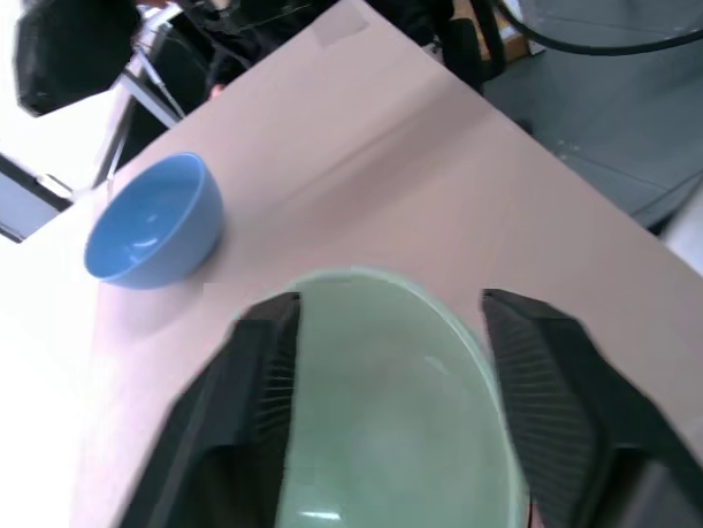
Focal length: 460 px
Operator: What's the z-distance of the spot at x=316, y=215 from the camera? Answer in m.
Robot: ~0.338 m
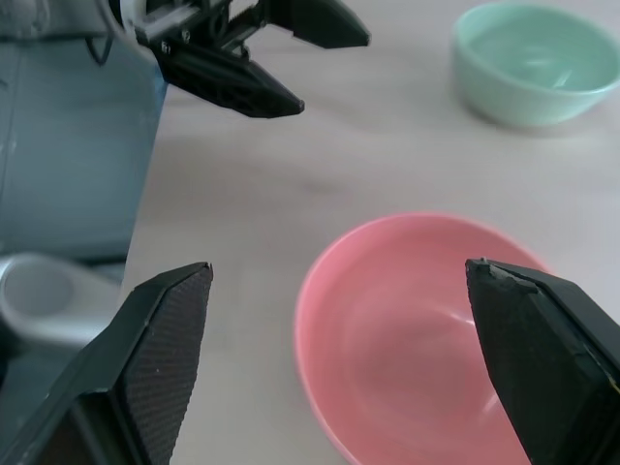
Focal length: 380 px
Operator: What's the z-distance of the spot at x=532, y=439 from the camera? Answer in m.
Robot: ~0.071 m
